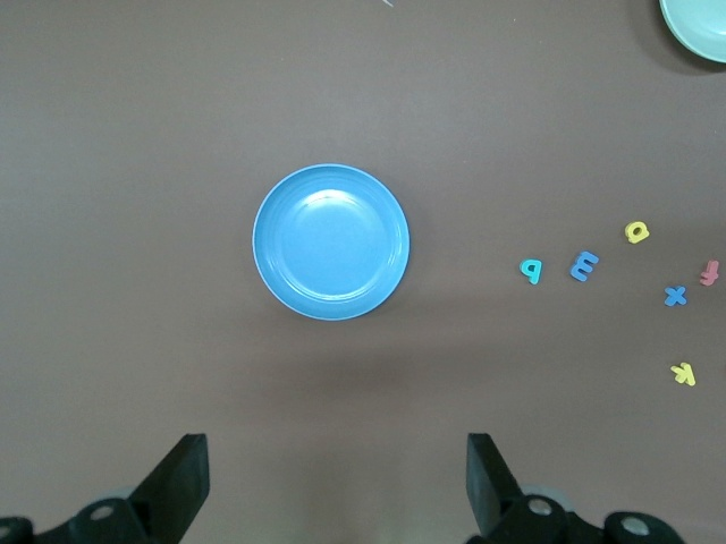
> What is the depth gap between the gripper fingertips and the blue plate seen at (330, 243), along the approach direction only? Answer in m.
0.416 m
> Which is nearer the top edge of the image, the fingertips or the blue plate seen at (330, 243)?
The blue plate seen at (330, 243)
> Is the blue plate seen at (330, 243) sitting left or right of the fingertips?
Left
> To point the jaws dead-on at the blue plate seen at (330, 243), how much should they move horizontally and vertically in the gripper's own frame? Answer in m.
Left by 0.037 m, then up by 0.070 m
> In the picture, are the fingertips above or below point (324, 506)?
Above
